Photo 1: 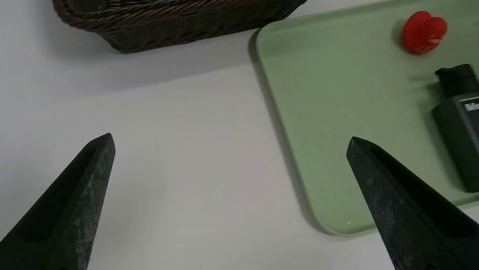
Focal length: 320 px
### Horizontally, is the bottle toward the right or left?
right

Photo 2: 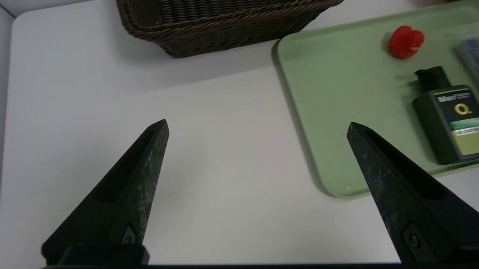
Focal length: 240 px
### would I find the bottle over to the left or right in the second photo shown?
right

